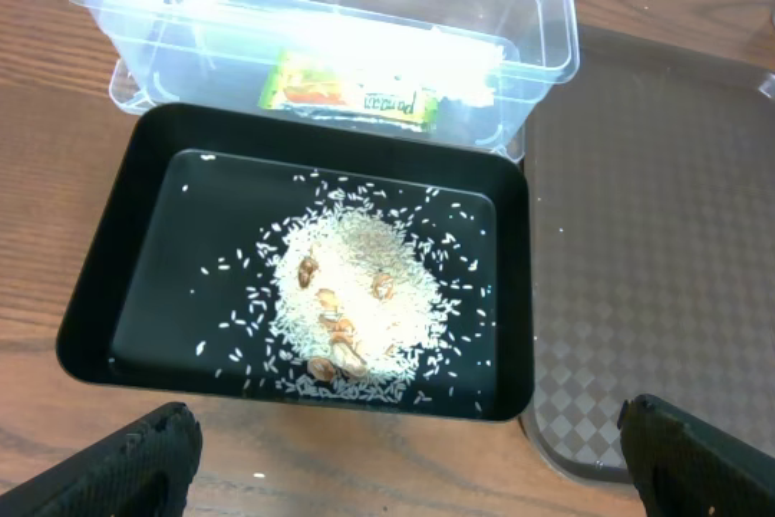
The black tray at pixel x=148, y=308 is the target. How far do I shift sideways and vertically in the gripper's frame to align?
Go 164 millimeters to the left and 87 millimeters down.
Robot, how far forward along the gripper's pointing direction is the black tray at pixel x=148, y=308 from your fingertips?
Close to 182 millimeters.
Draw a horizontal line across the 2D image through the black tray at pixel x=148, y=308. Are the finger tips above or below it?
The finger tips appear below the black tray at pixel x=148, y=308 in the 2D image.
